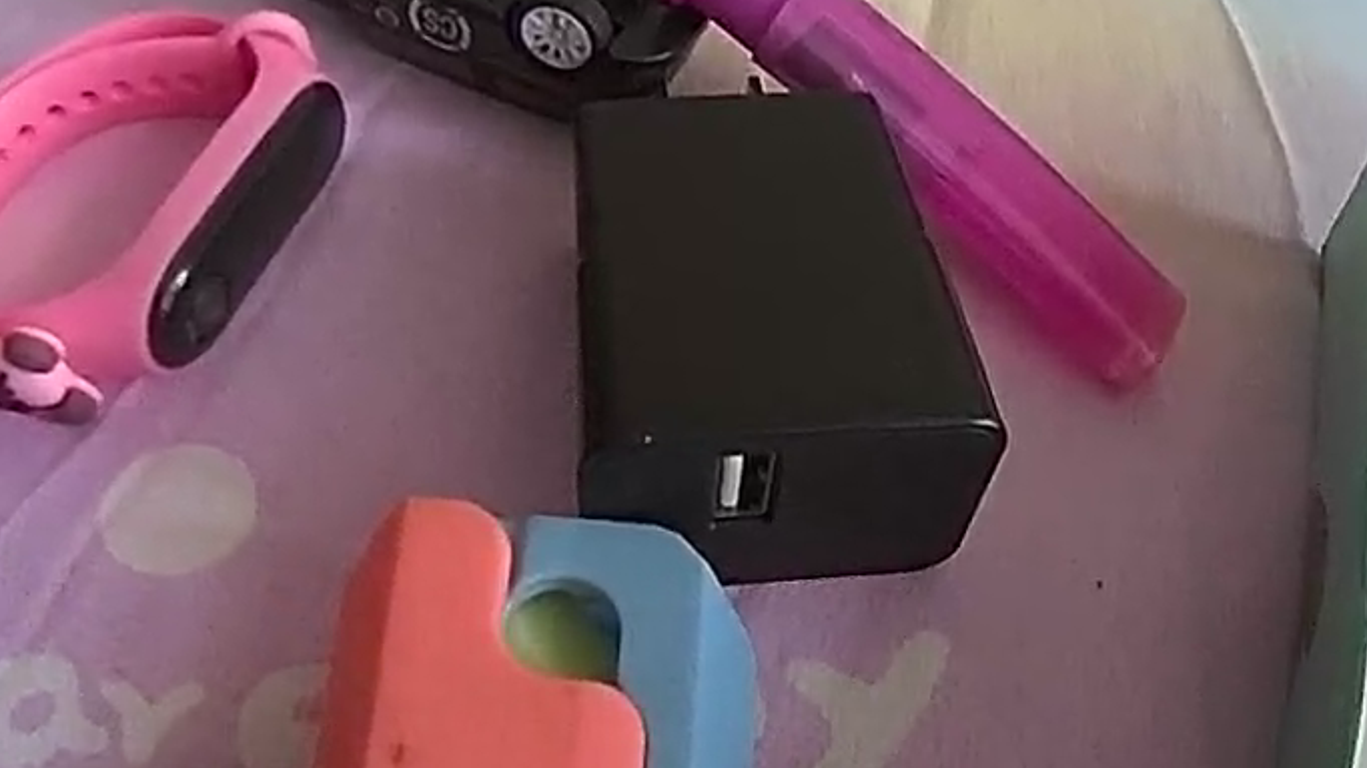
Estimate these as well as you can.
> I'm about to grab the black charger at x=786, y=394. How wide is it? Roughly is fine.
39 mm.
> ok so the pink wristband at x=53, y=357 and the black charger at x=786, y=394, which one is further away from the camera in this shot
The pink wristband.
